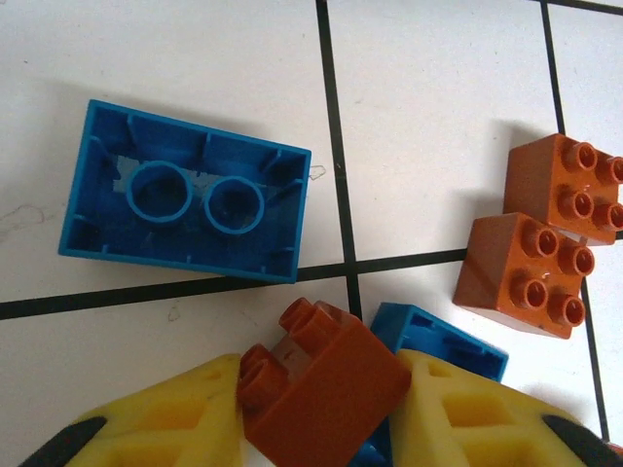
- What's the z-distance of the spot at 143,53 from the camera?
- 102 mm.
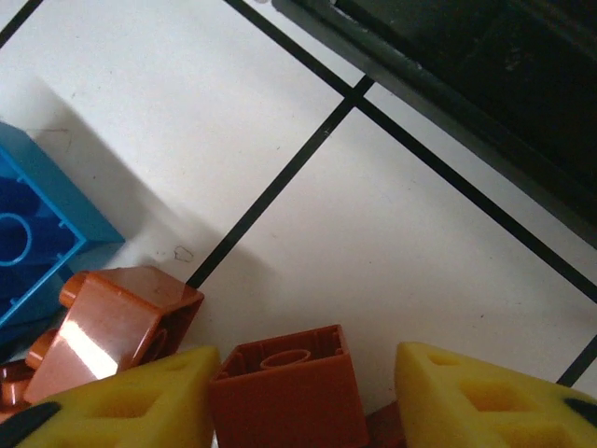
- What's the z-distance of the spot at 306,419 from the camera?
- 76 mm.
